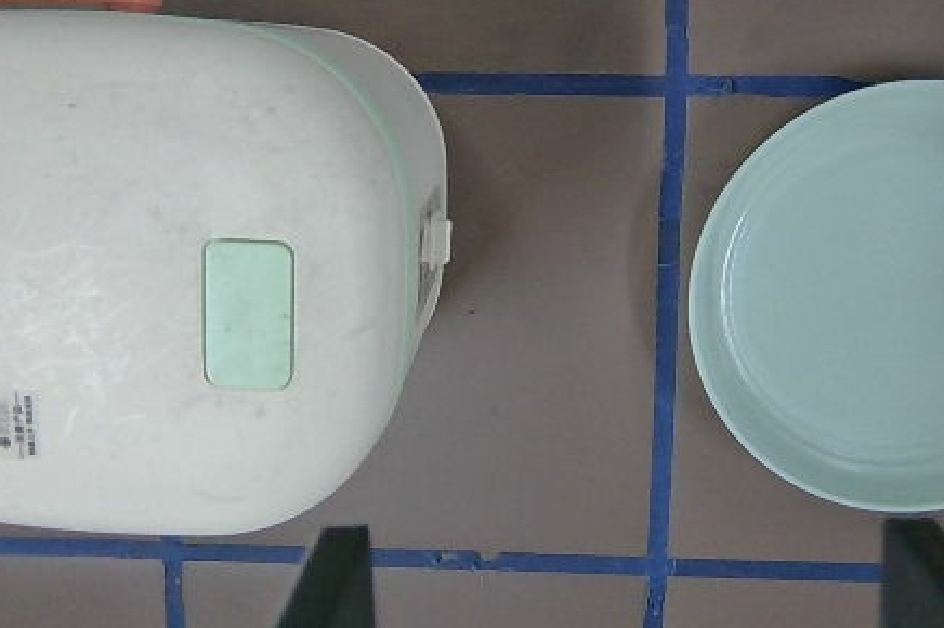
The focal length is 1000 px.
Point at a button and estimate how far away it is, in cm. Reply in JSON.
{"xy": [247, 276], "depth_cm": 28.7}
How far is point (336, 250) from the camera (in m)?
0.289
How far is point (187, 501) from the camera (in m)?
0.302
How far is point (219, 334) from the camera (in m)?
0.290
